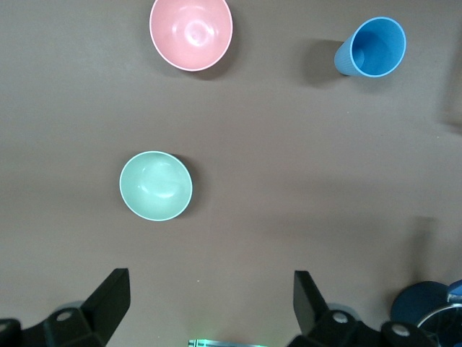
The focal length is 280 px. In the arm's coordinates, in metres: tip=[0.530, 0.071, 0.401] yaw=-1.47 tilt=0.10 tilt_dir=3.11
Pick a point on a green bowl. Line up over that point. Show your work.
Green bowl: pixel (156, 183)
Spot straight below the gripper: (227, 161)
Error right in the image ≈ -0.145 m
Error up in the image ≈ -0.045 m
Image right, in the arm's axes = (cos(yaw), sin(yaw)) = (cos(-1.47), sin(-1.47)) = (0.101, -0.995)
Image up, in the arm's axes = (-sin(yaw), cos(yaw)) = (0.995, 0.101)
Move = error right · image right + error up · image up = -0.145 · (0.101, -0.995) + (-0.045) · (0.995, 0.101) = (-0.059, 0.140) m
New position = tip + move = (0.530, 0.071) + (-0.059, 0.140) = (0.471, 0.211) m
Length of the move = √((-0.059)² + 0.140²) = 0.152 m
Lined up before the move (within 0.02 m)? 0.152 ≥ 0.02, so no
